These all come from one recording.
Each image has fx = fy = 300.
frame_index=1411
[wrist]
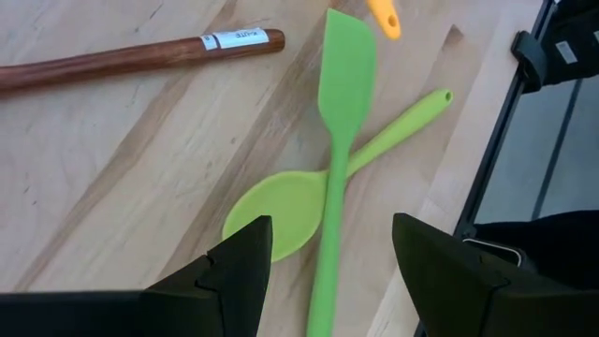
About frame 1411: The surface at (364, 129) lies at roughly 20.0cm from the camera.
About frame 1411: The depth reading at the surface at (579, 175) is 218.6cm.
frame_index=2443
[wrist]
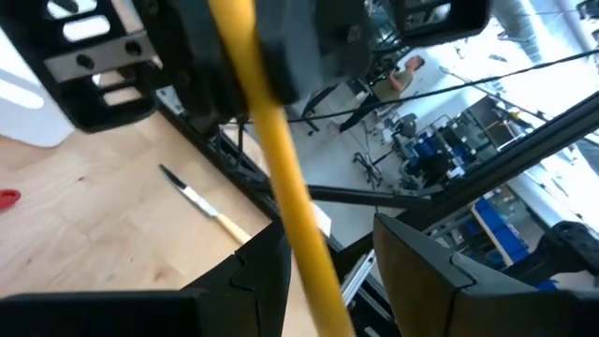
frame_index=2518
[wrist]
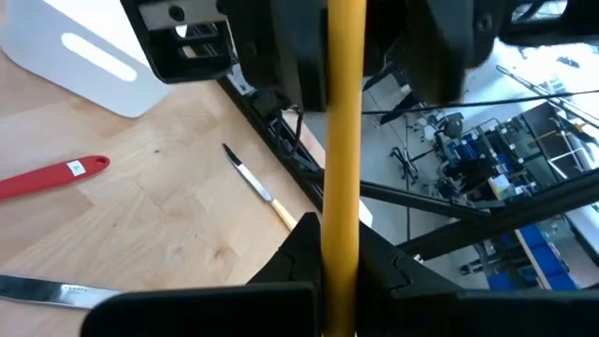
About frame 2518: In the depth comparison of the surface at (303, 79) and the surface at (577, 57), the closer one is the surface at (303, 79).
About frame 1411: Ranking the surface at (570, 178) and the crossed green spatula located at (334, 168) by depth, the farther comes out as the surface at (570, 178).
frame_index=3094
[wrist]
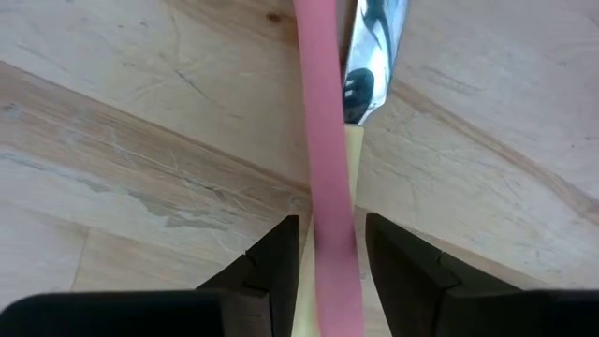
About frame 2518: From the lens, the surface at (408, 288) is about 5.7cm away.
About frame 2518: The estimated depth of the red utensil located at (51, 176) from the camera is 23.0cm.
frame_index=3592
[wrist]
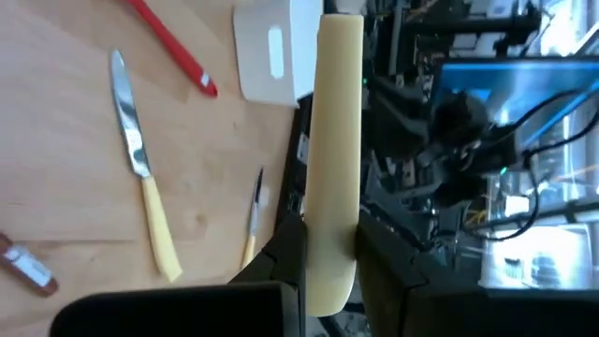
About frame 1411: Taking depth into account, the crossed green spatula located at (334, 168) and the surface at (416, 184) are 8.6cm apart.
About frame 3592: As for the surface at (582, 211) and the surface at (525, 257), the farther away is the surface at (525, 257).
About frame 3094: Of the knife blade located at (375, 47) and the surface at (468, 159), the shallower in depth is the knife blade located at (375, 47).
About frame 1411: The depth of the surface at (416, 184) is 22.2cm.
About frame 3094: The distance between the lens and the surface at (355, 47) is 8.9cm.
